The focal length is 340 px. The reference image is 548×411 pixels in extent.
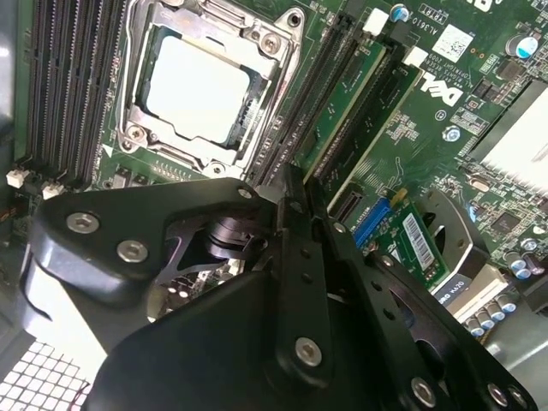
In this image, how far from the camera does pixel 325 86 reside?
159mm

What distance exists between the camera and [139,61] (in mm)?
159

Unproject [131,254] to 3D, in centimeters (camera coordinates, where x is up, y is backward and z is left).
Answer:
(-1.1, -7.3, 3.1)

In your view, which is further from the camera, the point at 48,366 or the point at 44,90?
the point at 48,366

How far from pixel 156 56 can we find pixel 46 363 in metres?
0.362

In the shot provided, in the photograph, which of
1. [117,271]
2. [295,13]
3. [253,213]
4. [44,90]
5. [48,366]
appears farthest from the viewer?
[48,366]

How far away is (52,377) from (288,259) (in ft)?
1.346

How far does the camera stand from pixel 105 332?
6.7 cm

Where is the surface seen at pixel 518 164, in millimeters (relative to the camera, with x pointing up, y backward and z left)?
(18, -161, -118)

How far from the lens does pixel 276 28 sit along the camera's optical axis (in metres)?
0.147

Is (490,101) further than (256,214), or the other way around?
(490,101)

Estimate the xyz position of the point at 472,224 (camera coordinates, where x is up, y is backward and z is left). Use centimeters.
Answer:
(-0.9, -13.5, -8.0)

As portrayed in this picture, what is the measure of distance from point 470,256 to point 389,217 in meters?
0.058

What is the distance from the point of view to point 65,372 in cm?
36.0

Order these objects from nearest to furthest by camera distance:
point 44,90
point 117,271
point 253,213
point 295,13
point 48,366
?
point 117,271 → point 253,213 → point 295,13 → point 44,90 → point 48,366

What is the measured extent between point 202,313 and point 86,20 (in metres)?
0.152

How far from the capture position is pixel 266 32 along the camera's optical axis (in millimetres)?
148

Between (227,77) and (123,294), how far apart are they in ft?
0.384

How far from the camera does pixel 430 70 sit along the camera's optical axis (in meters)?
0.153

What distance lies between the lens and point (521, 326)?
0.703ft

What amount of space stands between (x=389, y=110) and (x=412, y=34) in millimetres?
38

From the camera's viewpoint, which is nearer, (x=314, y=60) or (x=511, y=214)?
(x=314, y=60)

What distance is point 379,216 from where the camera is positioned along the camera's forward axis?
18.5cm
